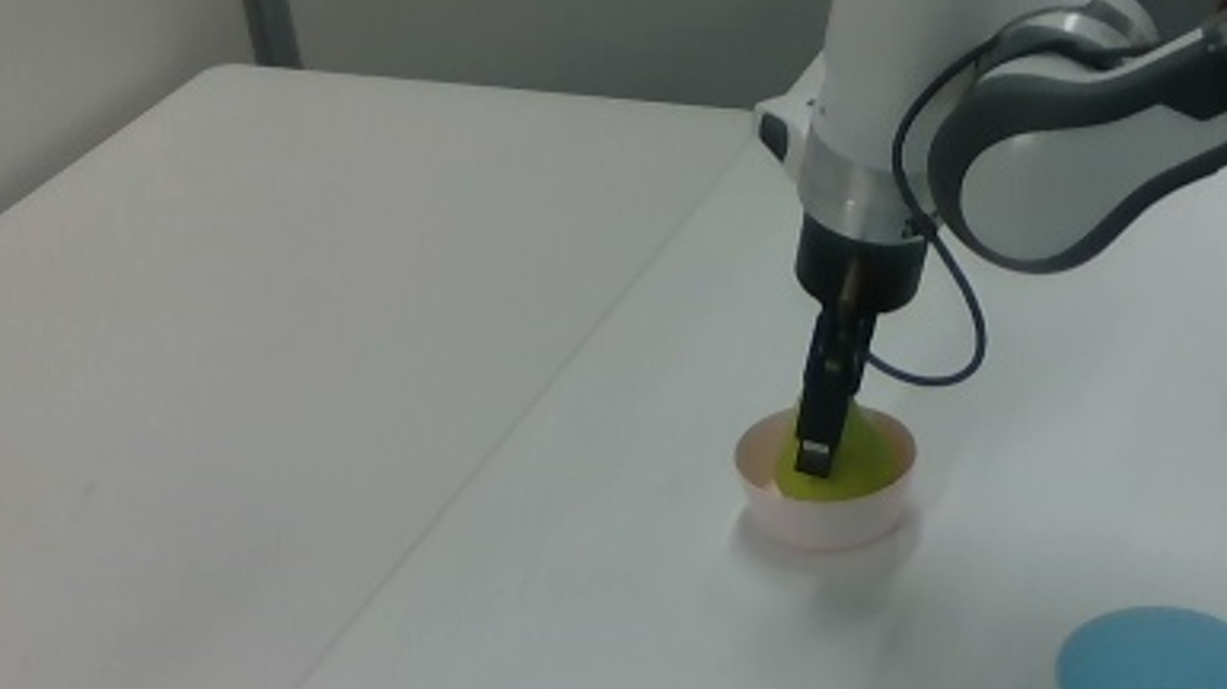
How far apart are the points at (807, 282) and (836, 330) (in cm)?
3.2
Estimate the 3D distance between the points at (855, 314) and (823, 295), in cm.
2.1
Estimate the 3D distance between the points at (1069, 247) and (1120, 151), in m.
0.055
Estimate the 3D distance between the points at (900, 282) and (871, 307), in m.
0.022
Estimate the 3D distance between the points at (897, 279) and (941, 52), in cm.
14.9
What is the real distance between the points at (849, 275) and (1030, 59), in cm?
18.7
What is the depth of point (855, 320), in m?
1.111
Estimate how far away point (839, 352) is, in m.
1.113
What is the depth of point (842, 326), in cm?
111.5
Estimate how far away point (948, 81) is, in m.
1.001
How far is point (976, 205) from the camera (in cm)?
93.4
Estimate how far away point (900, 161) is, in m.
1.031
